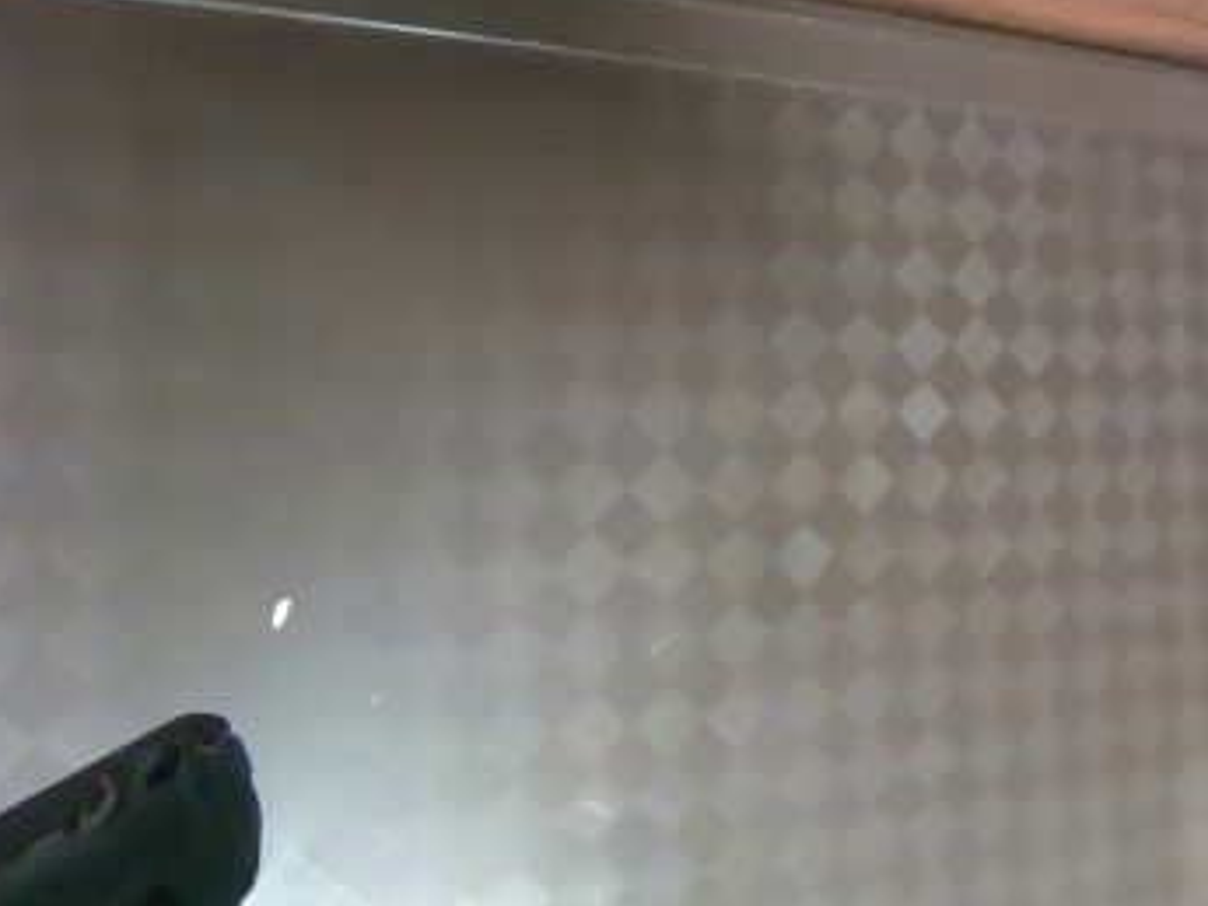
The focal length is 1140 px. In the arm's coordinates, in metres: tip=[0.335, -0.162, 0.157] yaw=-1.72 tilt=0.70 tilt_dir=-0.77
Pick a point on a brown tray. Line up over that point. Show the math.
Brown tray: at (611, 397)
Spot straight below the gripper: (426, 589)
Gap right in the picture ≈ 0.040 m
Gap up in the picture ≈ 0.042 m
Picture right, in the arm's axes = (cos(yaw), sin(yaw)) = (cos(-1.72), sin(-1.72)) = (-0.149, -0.989)
Picture up, in the arm's axes = (-sin(yaw), cos(yaw)) = (0.989, -0.149)
Move = gap right × picture right + gap up × picture up = 0.040 × (-0.149, -0.989) + 0.042 × (0.989, -0.149) = (0.036, -0.046) m
New position = tip + move = (0.335, -0.162) + (0.036, -0.046) = (0.371, -0.208) m
Length of the move = √(0.036² + (-0.046)²) = 0.058 m
Lined up before the move (within 0.02 m)? 0.058 ≥ 0.02, so no
